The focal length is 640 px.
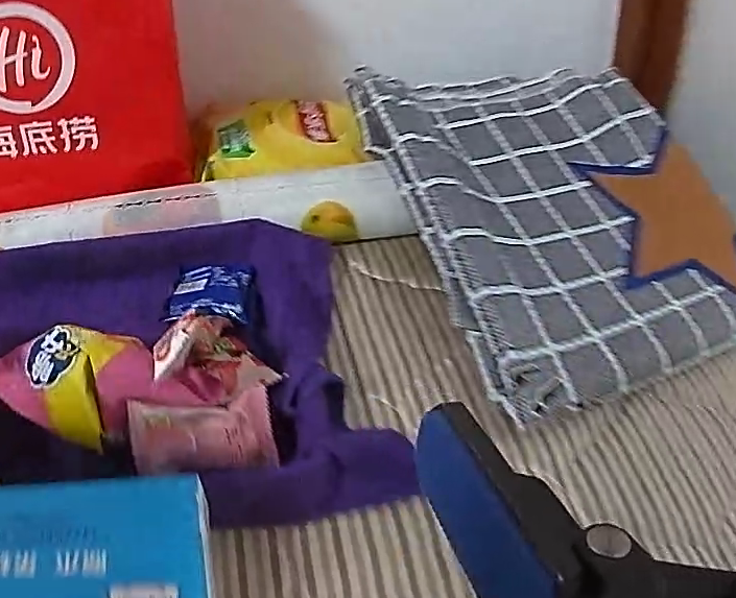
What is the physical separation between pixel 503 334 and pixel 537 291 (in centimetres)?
5.2

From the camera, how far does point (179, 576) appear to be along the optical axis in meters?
0.220

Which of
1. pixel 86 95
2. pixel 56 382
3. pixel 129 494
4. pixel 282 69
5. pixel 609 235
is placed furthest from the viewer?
pixel 282 69

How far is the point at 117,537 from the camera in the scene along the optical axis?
227 mm

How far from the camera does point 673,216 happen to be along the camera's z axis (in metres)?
0.462

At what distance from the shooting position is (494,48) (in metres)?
0.590

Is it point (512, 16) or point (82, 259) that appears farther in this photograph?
point (512, 16)

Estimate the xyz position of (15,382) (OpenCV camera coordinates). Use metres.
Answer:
(-0.184, 0.048, 0.303)

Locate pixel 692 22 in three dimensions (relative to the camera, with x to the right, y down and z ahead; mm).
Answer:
(341, -252, 539)

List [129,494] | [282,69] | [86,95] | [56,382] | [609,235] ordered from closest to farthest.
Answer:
1. [129,494]
2. [56,382]
3. [86,95]
4. [609,235]
5. [282,69]

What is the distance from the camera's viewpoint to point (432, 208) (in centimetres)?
40.9

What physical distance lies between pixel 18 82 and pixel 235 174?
177 millimetres

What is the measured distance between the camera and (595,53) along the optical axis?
2.043 ft

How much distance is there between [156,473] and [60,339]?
88mm

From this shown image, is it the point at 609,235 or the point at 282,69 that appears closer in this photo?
the point at 609,235

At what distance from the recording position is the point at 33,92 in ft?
1.267

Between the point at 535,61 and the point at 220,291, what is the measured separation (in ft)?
1.357

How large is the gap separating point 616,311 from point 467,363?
0.345 feet

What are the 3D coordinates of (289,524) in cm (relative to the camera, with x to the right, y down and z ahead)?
(-3.4, 11.2, 30.6)

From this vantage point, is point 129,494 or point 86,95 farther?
point 86,95

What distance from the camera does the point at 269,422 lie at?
31.0 cm

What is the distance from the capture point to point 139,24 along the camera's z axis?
374 mm

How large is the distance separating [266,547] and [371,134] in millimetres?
352
